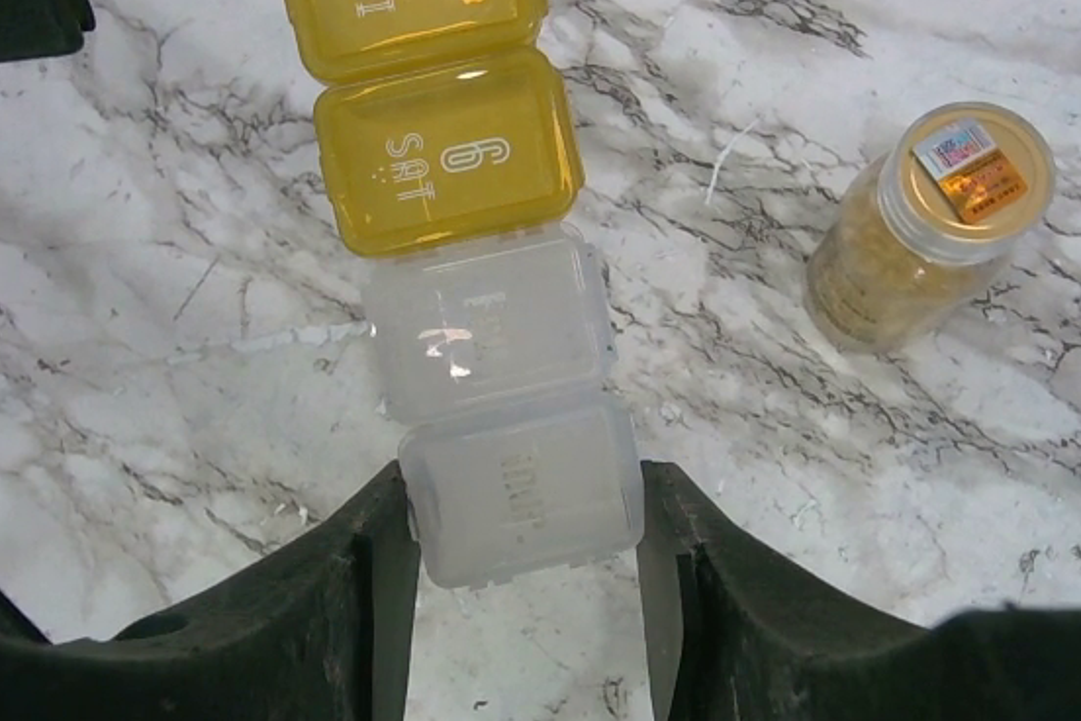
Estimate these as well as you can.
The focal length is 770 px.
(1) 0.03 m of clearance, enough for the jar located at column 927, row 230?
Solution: No.
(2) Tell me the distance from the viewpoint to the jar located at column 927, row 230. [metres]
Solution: 0.193 m.
